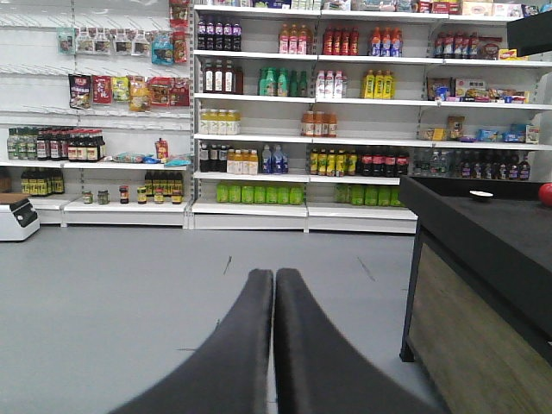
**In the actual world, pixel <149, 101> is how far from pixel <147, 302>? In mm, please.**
It's about 1762 millimeters.

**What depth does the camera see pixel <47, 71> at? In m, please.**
About 3.199 meters from the camera.

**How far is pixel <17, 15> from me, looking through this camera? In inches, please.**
About 121.7 inches.

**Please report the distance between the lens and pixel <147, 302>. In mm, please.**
Pixel <147, 302> sits about 2053 millimeters away.

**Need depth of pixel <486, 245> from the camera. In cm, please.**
98.3 centimeters.

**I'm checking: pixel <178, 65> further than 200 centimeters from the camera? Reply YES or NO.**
YES

